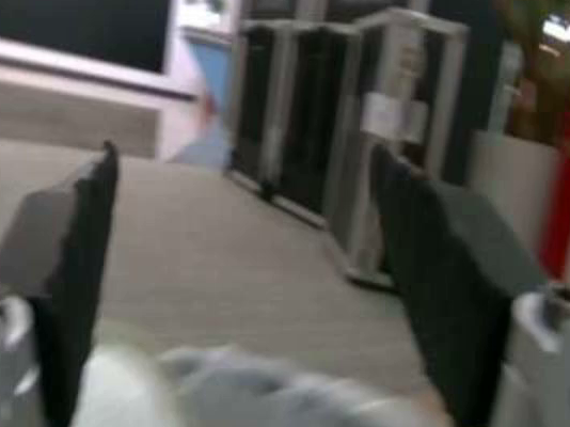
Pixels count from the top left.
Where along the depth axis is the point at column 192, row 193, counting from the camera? 264.4cm
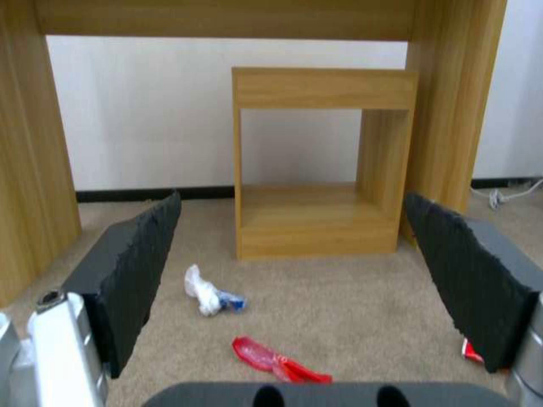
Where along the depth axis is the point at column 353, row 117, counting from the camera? 135.6cm
